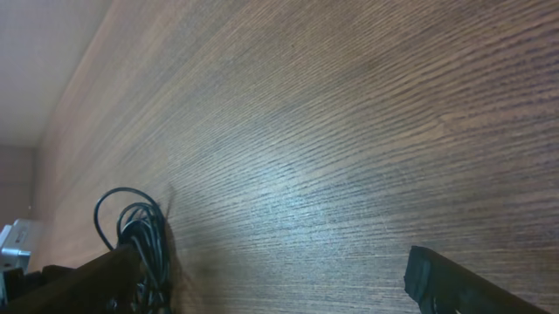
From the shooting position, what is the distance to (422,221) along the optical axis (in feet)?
0.395

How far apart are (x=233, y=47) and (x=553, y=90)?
0.621 feet

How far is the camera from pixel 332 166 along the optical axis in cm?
15.3

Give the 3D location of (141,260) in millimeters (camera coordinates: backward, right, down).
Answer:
(-257, -123, 95)

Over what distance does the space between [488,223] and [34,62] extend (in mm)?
736

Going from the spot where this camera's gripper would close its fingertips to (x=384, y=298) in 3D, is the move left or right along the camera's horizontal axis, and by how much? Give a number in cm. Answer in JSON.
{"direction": "right", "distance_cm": 4.9}

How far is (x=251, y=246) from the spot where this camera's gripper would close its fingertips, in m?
0.098

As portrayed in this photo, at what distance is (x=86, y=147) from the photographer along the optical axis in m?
0.461

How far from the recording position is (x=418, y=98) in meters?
0.126

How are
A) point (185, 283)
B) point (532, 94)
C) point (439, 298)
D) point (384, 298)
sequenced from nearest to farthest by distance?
point (439, 298)
point (532, 94)
point (384, 298)
point (185, 283)

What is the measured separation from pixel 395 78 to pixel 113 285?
0.138 meters

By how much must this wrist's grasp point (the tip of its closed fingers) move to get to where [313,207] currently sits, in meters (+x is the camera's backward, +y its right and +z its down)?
(-0.064, 0.021, -0.006)

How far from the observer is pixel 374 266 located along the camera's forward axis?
13.2cm

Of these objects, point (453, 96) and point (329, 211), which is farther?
point (329, 211)

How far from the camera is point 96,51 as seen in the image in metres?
0.478

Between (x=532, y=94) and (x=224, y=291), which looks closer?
(x=532, y=94)

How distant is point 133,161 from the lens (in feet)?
1.085

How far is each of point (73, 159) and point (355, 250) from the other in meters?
0.557

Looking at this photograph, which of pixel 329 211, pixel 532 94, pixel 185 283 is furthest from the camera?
pixel 185 283

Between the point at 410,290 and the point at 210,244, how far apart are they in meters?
0.158

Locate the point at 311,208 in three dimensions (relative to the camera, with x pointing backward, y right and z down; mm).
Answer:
(-159, 19, 29)

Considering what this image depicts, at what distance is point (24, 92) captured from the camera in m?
0.613

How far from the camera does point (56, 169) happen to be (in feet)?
1.962

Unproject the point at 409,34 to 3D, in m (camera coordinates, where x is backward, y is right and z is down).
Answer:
(-0.131, 0.062, -0.057)

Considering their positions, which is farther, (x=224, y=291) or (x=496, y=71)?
(x=224, y=291)

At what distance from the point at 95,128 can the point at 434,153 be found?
0.479m

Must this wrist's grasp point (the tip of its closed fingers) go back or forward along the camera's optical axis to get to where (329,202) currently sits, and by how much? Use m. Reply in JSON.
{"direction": "forward", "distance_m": 0.057}
